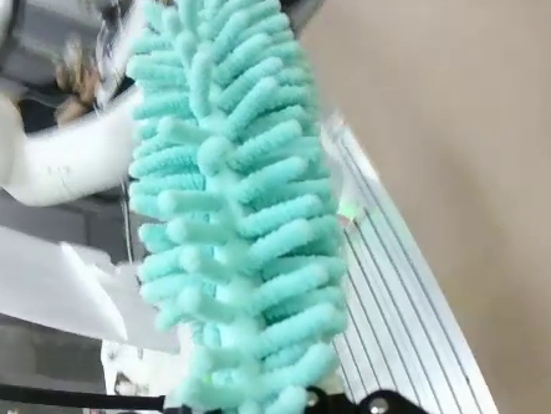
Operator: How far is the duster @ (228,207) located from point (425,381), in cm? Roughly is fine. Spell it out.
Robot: sixty-five centimetres
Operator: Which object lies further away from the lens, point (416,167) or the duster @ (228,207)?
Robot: point (416,167)
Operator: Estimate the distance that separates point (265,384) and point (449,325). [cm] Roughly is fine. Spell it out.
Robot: sixty-two centimetres
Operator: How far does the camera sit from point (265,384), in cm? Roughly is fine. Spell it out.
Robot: ten centimetres
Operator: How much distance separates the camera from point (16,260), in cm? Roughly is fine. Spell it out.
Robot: eighty-five centimetres
